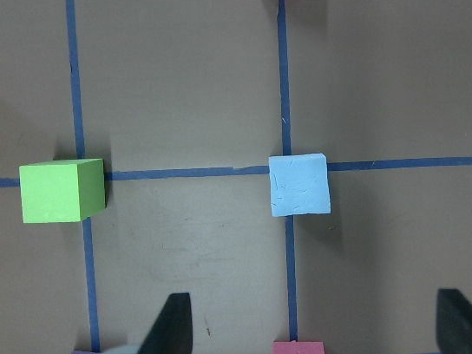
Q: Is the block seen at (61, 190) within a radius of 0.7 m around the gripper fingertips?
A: yes
